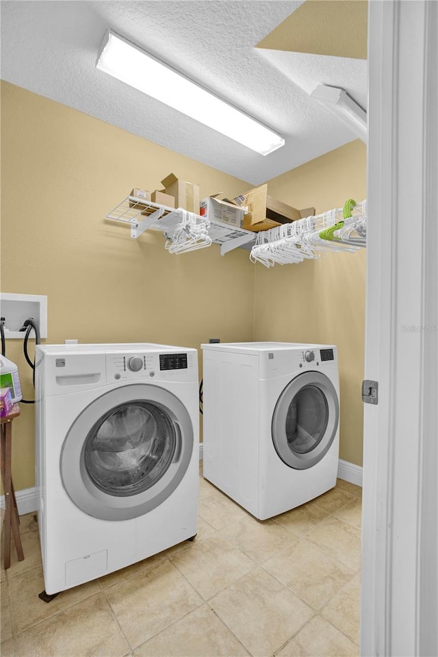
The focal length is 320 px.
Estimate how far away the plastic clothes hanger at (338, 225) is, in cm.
180.0
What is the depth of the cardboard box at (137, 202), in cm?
190.1
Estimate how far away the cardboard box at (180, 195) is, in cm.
211.5
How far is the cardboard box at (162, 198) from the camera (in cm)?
196.2
